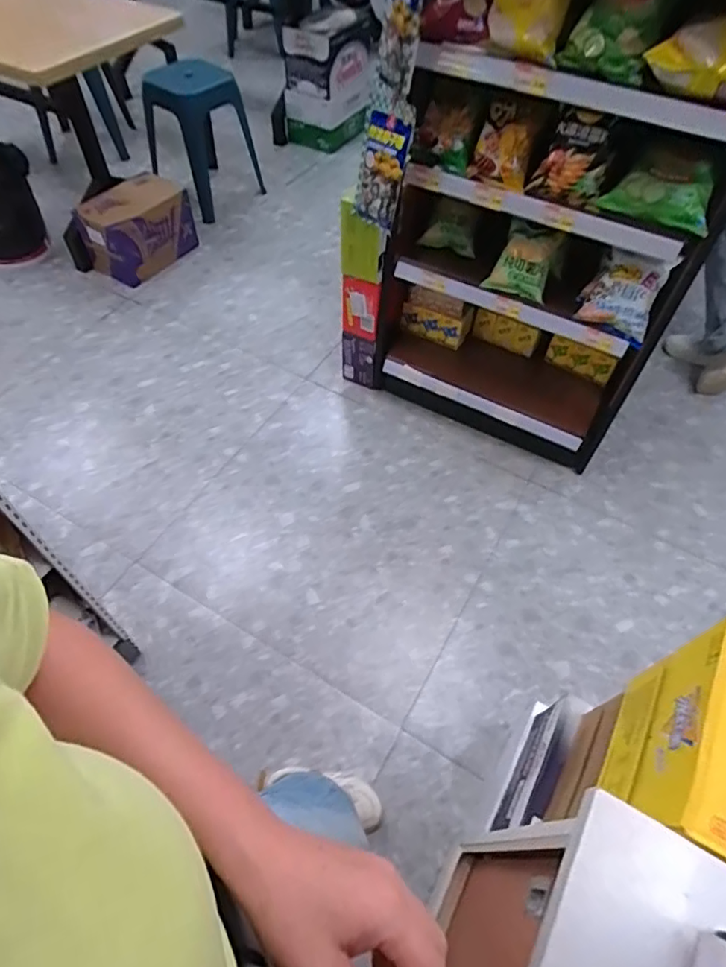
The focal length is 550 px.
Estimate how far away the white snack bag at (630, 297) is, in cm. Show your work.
Edges: (638, 255), (607, 331)
True size ≈ 19.3 cm
Size in pixels = √((638 − 607)² + (331 − 255)²) = 82 px
Depth = focal length × true size / size in pixels = 550 × 19.3 / 82 = 129.5 cm
